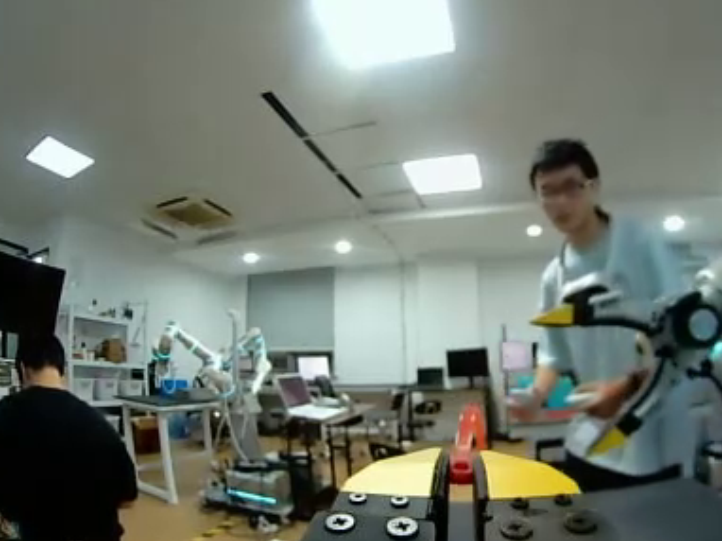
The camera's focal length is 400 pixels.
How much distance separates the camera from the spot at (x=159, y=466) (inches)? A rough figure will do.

Approximately 126 in

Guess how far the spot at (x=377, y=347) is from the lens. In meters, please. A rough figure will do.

Approximately 5.10 m

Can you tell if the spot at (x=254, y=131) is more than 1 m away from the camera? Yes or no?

Yes

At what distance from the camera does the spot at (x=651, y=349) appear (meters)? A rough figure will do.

Approximately 0.32 m

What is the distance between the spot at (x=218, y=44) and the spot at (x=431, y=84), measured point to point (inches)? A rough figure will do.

Approximately 49 in

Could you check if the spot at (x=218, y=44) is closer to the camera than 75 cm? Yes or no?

No

